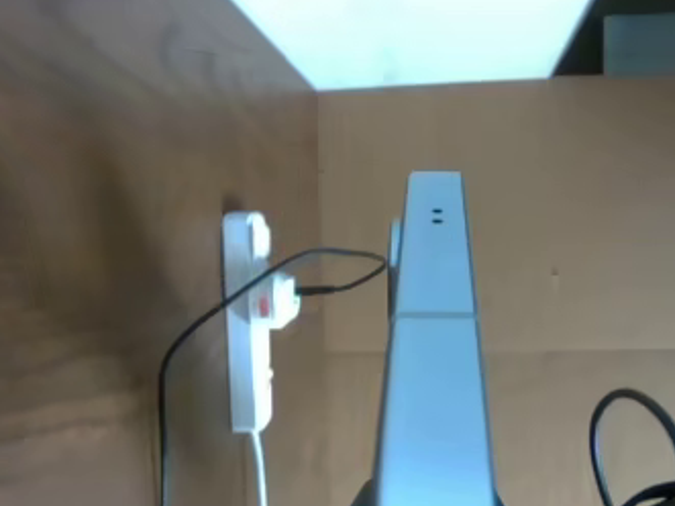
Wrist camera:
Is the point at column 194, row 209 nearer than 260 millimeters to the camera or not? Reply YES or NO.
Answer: NO
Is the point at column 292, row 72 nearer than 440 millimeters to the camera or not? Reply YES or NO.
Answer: NO
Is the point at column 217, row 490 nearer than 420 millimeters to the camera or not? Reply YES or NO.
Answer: NO
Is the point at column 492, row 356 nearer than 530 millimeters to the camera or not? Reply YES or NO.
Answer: NO
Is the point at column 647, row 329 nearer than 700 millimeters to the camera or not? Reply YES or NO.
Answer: NO
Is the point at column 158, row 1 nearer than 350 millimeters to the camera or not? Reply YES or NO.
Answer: NO
